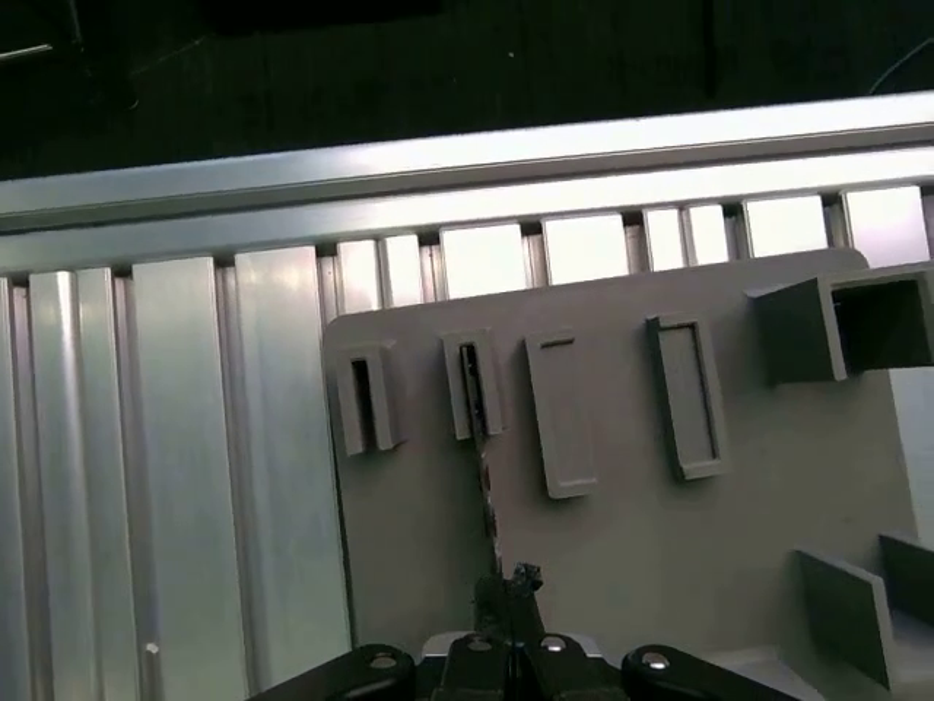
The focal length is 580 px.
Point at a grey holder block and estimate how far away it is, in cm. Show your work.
Pixel: (682, 343)
Endpoints: (677, 316), (704, 476)
Size in the image = sqrt((704 - 677)^2 + (476 - 316)^2) = 162 px
Real size: about 5.6 cm
Depth = focal length * real size / size in the image = 580 * 5.6 / 162 = 20.0 cm
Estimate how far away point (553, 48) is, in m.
1.071
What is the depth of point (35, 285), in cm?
21.9
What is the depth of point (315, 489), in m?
0.216
